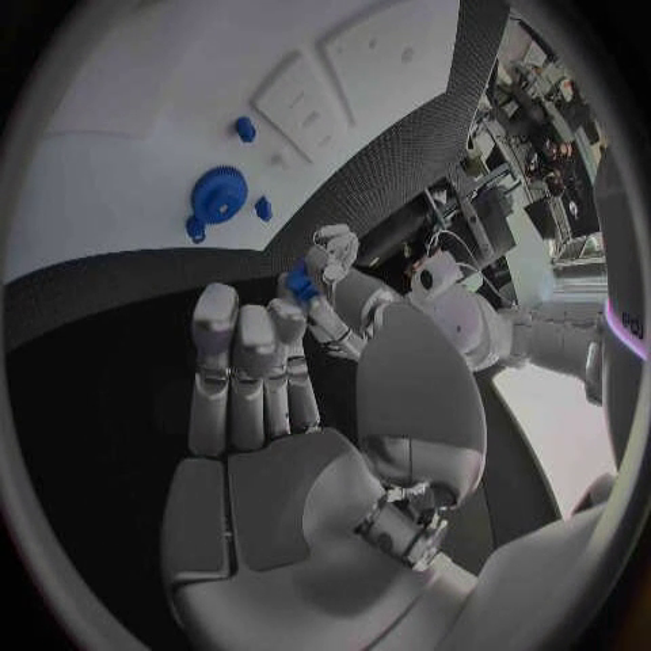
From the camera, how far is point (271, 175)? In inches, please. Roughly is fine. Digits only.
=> 7
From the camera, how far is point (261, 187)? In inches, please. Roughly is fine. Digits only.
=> 8
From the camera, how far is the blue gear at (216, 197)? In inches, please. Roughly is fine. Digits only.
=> 6
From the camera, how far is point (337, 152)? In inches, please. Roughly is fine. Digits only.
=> 8
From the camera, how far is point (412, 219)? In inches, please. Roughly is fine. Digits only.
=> 44
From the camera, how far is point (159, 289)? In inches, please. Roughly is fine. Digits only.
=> 8
